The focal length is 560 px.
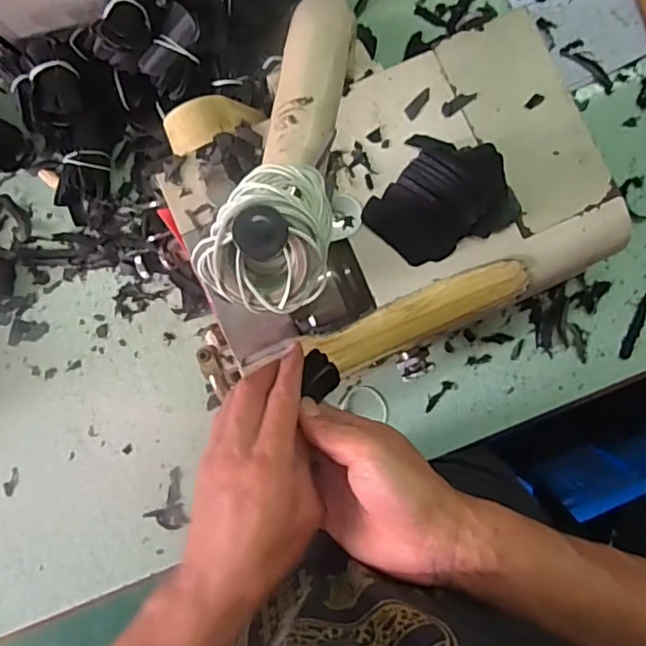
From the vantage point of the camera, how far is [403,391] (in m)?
0.587

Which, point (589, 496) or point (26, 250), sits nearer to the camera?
point (26, 250)

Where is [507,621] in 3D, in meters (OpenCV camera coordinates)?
(0.100, 0.159, 0.319)

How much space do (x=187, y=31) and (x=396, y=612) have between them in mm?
488

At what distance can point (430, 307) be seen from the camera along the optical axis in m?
0.445

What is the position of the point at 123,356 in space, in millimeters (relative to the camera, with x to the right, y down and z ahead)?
(-201, 31, 585)

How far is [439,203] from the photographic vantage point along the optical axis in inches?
16.81

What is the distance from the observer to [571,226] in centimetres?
44.3

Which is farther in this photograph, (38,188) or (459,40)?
(38,188)

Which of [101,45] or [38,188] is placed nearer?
[101,45]

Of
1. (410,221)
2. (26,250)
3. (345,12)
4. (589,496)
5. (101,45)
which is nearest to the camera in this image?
(345,12)

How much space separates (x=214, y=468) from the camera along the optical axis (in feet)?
1.160

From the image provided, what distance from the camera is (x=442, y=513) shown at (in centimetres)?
33.0

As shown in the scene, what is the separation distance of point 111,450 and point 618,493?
2.363ft

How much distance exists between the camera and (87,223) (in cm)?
58.0

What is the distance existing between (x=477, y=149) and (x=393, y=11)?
254 millimetres

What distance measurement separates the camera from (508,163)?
0.444 m

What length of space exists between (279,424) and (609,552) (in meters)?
0.205

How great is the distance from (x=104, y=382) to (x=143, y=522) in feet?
0.466

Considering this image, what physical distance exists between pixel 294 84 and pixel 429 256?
0.176 meters

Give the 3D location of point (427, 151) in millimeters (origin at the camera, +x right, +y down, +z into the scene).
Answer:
(83, -137, 432)

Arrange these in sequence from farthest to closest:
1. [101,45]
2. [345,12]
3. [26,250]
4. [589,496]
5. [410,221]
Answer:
[589,496]
[26,250]
[101,45]
[410,221]
[345,12]

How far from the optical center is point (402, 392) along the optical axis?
0.588m
